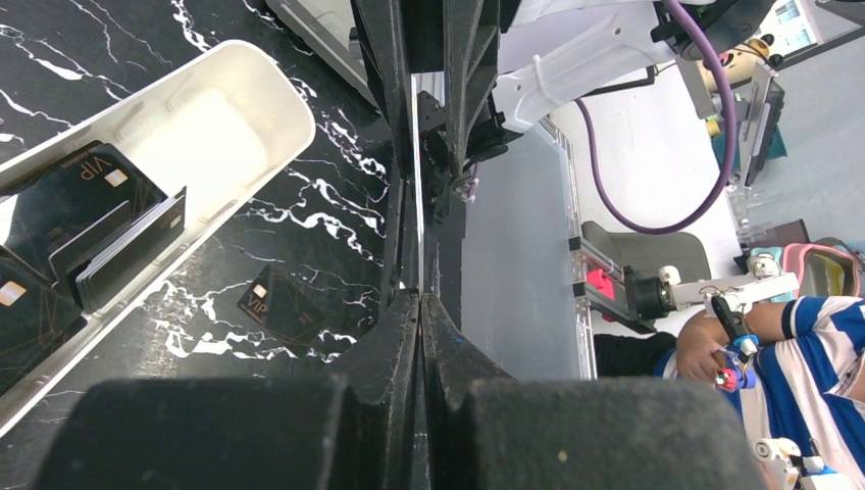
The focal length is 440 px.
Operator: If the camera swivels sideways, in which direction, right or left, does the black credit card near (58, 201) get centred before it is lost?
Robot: Left
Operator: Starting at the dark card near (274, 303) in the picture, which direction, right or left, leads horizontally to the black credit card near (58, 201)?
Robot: Left
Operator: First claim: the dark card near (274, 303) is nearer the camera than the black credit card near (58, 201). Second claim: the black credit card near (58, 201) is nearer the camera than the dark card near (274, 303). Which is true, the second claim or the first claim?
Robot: The second claim
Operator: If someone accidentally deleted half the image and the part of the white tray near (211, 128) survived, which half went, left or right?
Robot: Right
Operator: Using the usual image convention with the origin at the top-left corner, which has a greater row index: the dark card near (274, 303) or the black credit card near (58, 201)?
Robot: The dark card
